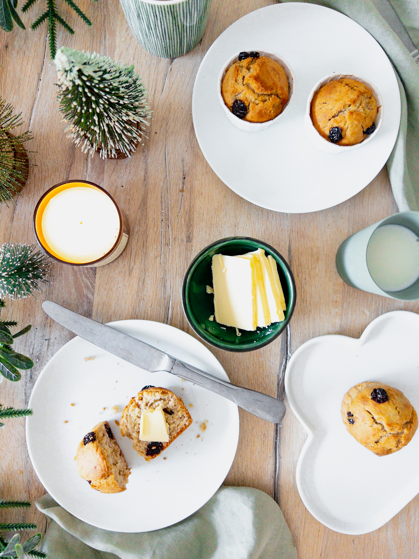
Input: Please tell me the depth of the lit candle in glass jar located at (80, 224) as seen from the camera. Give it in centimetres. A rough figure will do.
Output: 41 cm
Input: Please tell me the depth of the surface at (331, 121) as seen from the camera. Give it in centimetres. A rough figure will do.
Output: 40 cm
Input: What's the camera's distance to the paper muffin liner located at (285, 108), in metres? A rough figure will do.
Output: 0.40 m
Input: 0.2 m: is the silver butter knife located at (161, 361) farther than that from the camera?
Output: yes
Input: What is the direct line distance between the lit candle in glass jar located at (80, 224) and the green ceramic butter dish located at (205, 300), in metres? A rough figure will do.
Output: 0.13 m
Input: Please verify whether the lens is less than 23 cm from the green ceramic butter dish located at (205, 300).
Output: no
